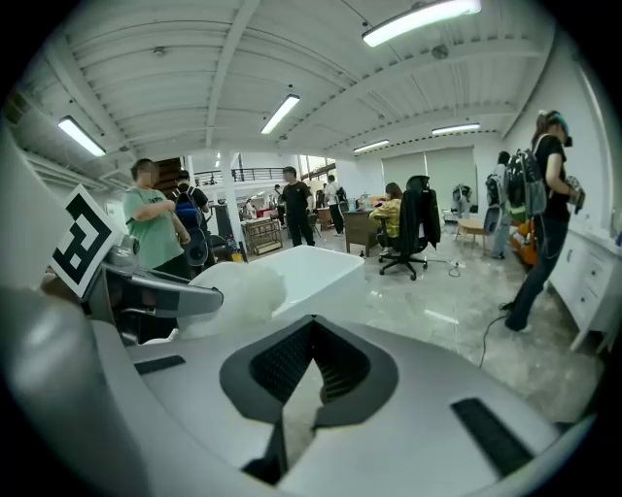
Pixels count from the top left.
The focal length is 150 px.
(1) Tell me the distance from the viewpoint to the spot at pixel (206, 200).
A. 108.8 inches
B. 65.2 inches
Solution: B
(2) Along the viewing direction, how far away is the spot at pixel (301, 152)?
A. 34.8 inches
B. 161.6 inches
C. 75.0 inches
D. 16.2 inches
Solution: B
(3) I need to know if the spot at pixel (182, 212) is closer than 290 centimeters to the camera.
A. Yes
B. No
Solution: A
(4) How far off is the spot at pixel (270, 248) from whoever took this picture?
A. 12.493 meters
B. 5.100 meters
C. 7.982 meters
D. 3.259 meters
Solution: D
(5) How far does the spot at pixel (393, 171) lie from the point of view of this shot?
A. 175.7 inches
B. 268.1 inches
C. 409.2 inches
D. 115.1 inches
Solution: A
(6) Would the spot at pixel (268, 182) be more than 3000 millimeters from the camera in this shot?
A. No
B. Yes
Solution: B
